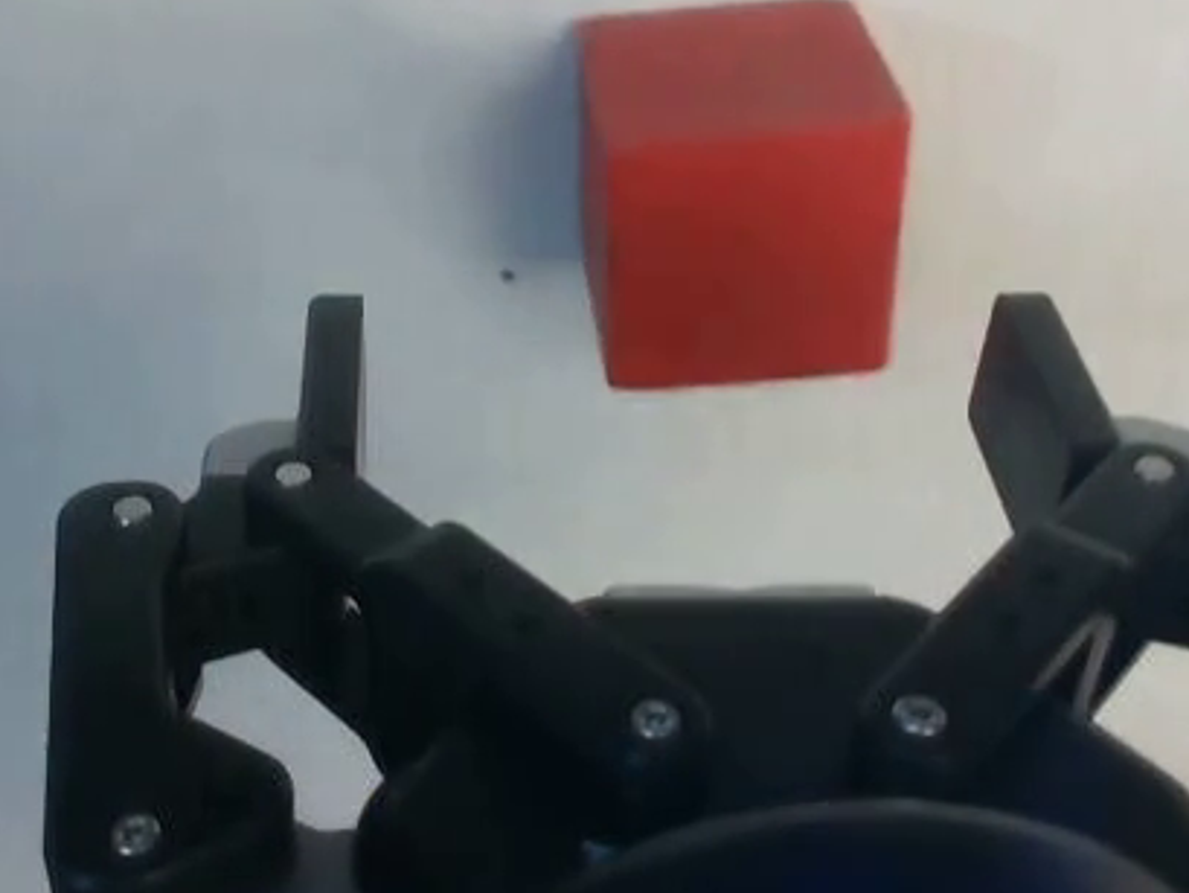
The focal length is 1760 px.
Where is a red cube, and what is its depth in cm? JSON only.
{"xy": [739, 190], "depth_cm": 28.2}
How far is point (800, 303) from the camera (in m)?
0.29
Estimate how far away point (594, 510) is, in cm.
38.2
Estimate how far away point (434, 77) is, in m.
0.33
